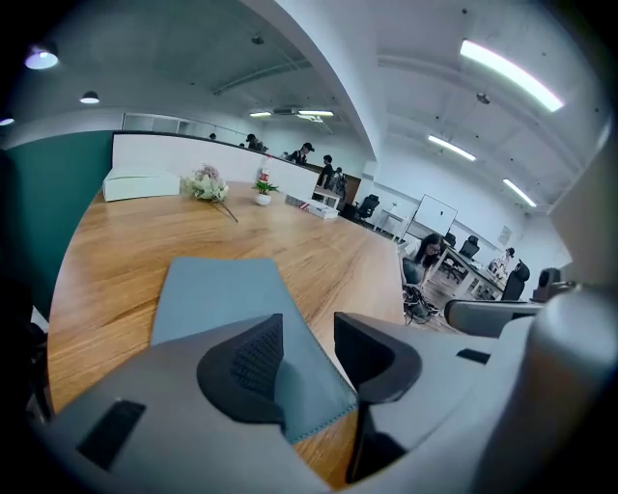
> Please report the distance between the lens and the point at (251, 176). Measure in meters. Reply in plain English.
Estimated at 0.93 m.
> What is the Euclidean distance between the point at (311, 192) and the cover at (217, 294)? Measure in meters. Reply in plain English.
roughly 1.67 m
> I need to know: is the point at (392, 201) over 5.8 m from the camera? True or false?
false
